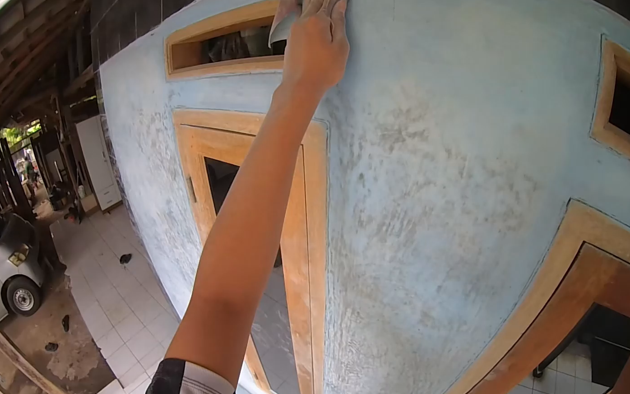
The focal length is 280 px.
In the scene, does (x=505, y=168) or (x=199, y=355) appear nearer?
(x=199, y=355)

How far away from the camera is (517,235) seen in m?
0.274

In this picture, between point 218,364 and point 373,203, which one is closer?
point 218,364

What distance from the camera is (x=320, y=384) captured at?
0.818 m

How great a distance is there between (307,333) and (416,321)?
360 mm

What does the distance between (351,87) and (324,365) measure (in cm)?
74.5

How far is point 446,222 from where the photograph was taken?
33.4 centimetres

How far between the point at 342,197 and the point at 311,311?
35.1 centimetres

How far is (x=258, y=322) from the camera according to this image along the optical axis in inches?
35.58

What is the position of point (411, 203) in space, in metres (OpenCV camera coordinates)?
(0.130, 0.007, 0.357)

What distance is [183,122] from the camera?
625 mm

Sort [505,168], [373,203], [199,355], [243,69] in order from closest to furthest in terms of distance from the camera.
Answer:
[199,355] < [505,168] < [373,203] < [243,69]

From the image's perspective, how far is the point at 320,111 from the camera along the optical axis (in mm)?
388

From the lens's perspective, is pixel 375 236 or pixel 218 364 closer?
pixel 218 364

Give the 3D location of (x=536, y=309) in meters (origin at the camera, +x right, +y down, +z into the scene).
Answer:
(0.325, 0.154, 0.284)

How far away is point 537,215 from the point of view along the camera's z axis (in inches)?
9.86

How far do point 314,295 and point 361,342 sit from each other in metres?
0.153

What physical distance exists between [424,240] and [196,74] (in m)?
0.544

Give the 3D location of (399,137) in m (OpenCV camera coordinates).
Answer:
(0.105, -0.076, 0.331)

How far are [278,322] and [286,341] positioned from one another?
0.088 m

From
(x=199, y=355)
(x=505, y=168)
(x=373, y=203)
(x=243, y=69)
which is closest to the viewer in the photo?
(x=199, y=355)

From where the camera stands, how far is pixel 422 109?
30.0cm

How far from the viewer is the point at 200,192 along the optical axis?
0.701 m
